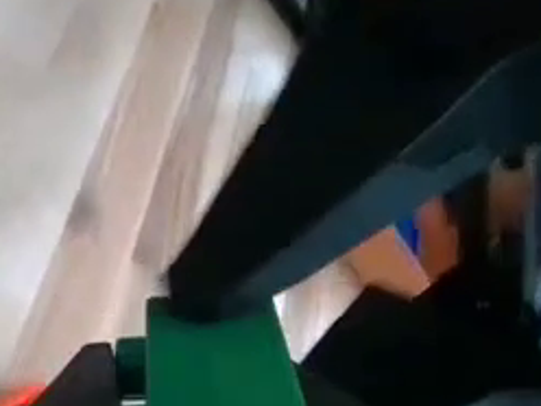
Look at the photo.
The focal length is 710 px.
What distance separates point 249,210 from the camera (cm)? Just the number. 11.2
Please tell me the depth of point 129,42 as seen from the camera. (in cm) Just the number. 40.5
which of point 470,269 and point 371,389 does the camera see from farther away point 470,269
Tell me if point 502,369 is nearer to the camera than 8.1cm. Write 1 for yes and 0 for no. 0
